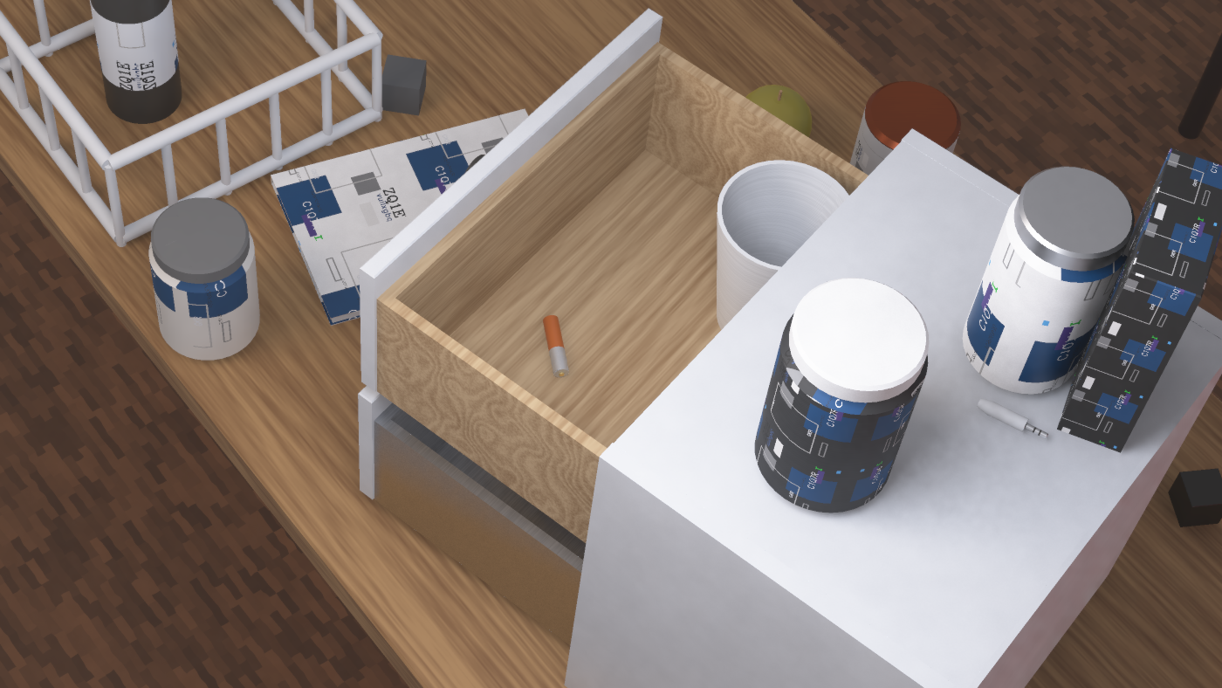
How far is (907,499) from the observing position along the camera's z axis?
1.240 m

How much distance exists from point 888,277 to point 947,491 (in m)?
0.153

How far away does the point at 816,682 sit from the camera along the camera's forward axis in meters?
1.246

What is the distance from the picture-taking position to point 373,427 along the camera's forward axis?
1.457 meters

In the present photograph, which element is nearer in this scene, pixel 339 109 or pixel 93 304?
pixel 339 109

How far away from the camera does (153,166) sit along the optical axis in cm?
170.4

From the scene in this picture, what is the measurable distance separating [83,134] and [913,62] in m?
1.422

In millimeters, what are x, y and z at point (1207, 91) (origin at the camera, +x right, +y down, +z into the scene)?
(729, -309, 2661)

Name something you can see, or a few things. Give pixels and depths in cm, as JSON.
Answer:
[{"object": "battery", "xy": [555, 346], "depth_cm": 143.5}, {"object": "box", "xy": [1148, 302], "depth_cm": 116.1}]

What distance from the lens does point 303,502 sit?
1544 mm

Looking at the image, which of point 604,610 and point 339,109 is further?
point 339,109

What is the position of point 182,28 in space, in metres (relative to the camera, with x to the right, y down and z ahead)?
(-0.352, -0.259, 1.788)

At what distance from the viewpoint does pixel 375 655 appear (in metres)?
2.233

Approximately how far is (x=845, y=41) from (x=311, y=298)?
129.8 centimetres

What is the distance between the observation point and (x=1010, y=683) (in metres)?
1.368

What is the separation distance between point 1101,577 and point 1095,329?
32.1 cm

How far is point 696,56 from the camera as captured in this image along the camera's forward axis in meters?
1.819

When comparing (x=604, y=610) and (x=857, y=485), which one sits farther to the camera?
(x=604, y=610)
